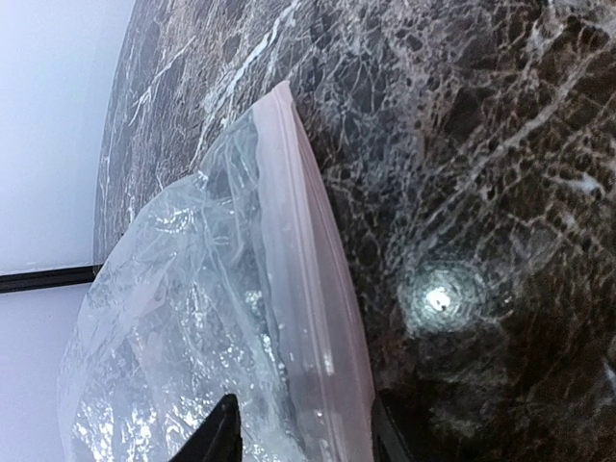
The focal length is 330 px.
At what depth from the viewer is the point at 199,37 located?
0.173 m

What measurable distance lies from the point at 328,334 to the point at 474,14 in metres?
0.098

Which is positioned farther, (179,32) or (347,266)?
(179,32)

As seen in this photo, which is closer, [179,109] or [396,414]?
[396,414]

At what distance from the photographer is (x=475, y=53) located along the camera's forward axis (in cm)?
6.5

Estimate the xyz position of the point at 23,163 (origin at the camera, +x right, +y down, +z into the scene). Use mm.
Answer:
(-471, -118, 417)

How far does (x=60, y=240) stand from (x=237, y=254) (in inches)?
26.06

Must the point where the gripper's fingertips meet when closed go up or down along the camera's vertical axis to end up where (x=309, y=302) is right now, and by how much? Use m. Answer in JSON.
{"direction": "up", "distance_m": 0.033}

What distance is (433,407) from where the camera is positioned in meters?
0.081

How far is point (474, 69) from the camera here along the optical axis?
6.7 centimetres

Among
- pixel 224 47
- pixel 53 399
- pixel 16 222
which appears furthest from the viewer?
pixel 16 222

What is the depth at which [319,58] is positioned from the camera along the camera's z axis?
0.104m

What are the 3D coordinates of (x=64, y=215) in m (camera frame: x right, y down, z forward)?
(-0.467, -0.034, 0.541)

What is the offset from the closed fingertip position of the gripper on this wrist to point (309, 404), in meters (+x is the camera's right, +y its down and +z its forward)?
(0.001, 0.001, 0.004)

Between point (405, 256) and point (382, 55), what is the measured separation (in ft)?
0.193

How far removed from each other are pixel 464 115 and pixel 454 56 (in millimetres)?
16

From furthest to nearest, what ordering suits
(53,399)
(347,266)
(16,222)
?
(16,222) → (53,399) → (347,266)

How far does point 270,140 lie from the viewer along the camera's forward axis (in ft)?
0.364

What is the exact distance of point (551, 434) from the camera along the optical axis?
0.178ft

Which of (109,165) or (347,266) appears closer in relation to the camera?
(347,266)

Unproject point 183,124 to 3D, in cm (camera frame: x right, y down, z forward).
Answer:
(-7.3, -6.7, 19.1)

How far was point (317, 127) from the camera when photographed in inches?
4.25

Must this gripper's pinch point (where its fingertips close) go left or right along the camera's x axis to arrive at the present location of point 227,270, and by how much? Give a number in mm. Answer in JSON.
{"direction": "left", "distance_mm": 31}

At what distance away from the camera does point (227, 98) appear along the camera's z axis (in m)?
0.150

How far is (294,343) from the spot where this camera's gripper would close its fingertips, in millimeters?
21

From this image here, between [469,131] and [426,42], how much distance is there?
0.028 metres

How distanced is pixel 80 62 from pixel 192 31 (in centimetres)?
33.5
